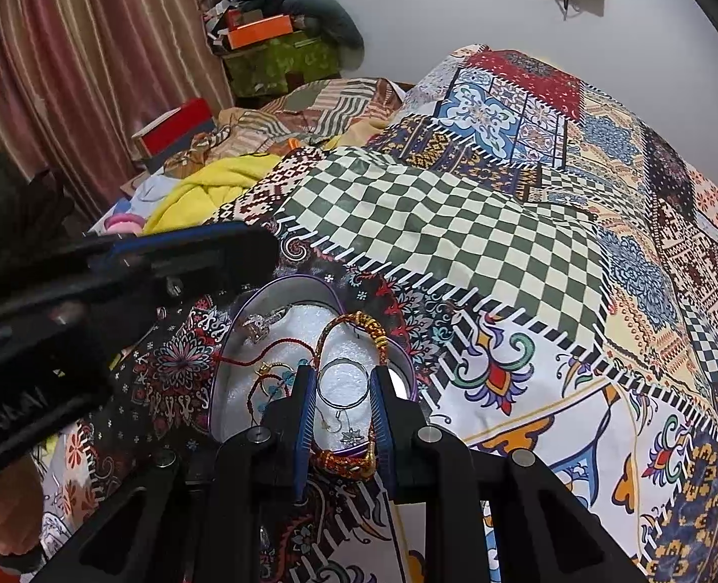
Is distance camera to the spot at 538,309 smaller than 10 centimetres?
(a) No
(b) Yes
(a)
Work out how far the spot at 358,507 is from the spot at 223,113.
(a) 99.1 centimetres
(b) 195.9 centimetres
(a)
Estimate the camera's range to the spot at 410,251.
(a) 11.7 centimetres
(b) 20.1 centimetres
(b)
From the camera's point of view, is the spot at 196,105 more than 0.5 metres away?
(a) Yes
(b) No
(a)
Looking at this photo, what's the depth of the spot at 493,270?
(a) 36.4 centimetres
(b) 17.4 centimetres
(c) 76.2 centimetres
(b)
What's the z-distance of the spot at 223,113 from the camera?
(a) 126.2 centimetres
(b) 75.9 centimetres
(b)
